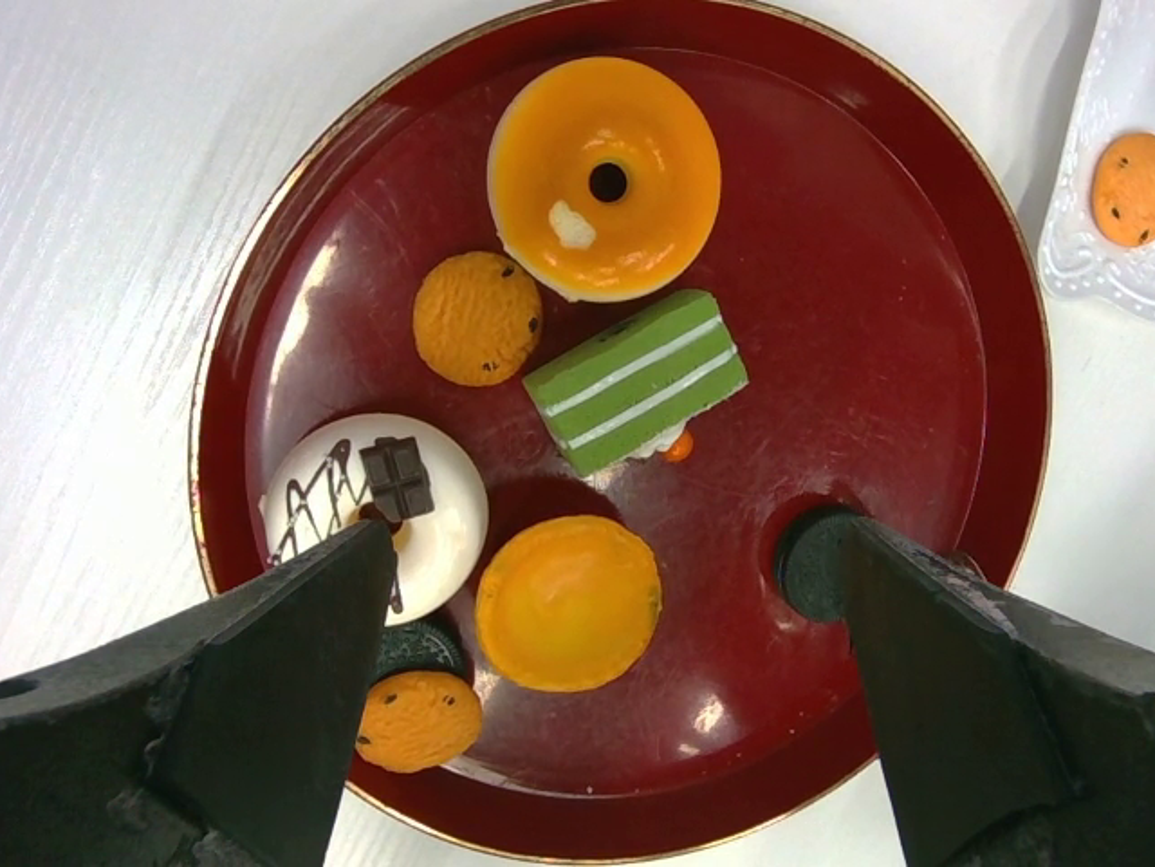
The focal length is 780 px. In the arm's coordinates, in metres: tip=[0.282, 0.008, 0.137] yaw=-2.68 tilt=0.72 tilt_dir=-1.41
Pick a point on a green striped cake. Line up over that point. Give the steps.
Green striped cake: pixel (619, 392)
Where the gripper would land: (525, 421)
Gap right in the picture ≈ 0.026 m
Gap up in the picture ≈ 0.013 m
Picture right, in the arm's axes = (cos(yaw), sin(yaw)) = (cos(-2.68), sin(-2.68)) = (-0.895, -0.445)
Picture up, in the arm's axes = (-sin(yaw), cos(yaw)) = (0.445, -0.895)
Move = gap right × picture right + gap up × picture up = 0.026 × (-0.895, -0.445) + 0.013 × (0.445, -0.895) = (-0.017, -0.023) m
Target = tip + move = (0.282, 0.008) + (-0.017, -0.023) = (0.265, -0.015) m
Length of the move = √((-0.017)² + (-0.023)²) = 0.029 m
Lined up before moving (within 0.02 m)? 0.029 ≥ 0.02, so no
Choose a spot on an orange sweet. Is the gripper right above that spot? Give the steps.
Orange sweet: pixel (565, 613)
Where the gripper would land: (525, 421)
Gap right in the picture ≈ 0.007 m
Gap up in the picture ≈ -0.059 m
Picture right, in the arm's axes = (cos(yaw), sin(yaw)) = (cos(-2.68), sin(-2.68)) = (-0.895, -0.445)
Picture up, in the arm's axes = (-sin(yaw), cos(yaw)) = (0.445, -0.895)
Move = gap right × picture right + gap up × picture up = 0.007 × (-0.895, -0.445) + (-0.059) × (0.445, -0.895) = (-0.033, 0.050) m
Target = tip + move = (0.282, 0.008) + (-0.033, 0.050) = (0.249, 0.058) m
Length of the move = √((-0.033)² + 0.050²) = 0.060 m
Lined up (within 0.02 m)? 0.060 ≥ 0.02, so no
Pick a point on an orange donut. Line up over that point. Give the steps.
Orange donut: pixel (603, 149)
Where the gripper would land: (525, 421)
Gap right in the picture ≈ 0.021 m
Gap up in the picture ≈ 0.085 m
Picture right, in the arm's axes = (cos(yaw), sin(yaw)) = (cos(-2.68), sin(-2.68)) = (-0.895, -0.445)
Picture up, in the arm's axes = (-sin(yaw), cos(yaw)) = (0.445, -0.895)
Move = gap right × picture right + gap up × picture up = 0.021 × (-0.895, -0.445) + 0.085 × (0.445, -0.895) = (0.019, -0.085) m
Target = tip + move = (0.282, 0.008) + (0.019, -0.085) = (0.301, -0.077) m
Length of the move = √(0.019² + (-0.085)²) = 0.087 m
Lined up before moving (within 0.02 m)? 0.087 ≥ 0.02, so no
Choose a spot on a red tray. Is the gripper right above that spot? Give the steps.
Red tray: pixel (863, 270)
Where the gripper would land: (525, 421)
Gap right in the picture ≈ 0.126 m
Gap up in the picture ≈ 0.050 m
Picture right, in the arm's axes = (cos(yaw), sin(yaw)) = (cos(-2.68), sin(-2.68)) = (-0.895, -0.445)
Picture up, in the arm's axes = (-sin(yaw), cos(yaw)) = (0.445, -0.895)
Move = gap right × picture right + gap up × picture up = 0.126 × (-0.895, -0.445) + 0.050 × (0.445, -0.895) = (-0.091, -0.101) m
Target = tip + move = (0.282, 0.008) + (-0.091, -0.101) = (0.191, -0.093) m
Length of the move = √((-0.091)² + (-0.101)²) = 0.136 m
Lined up (within 0.02 m)? 0.136 ≥ 0.02, so no
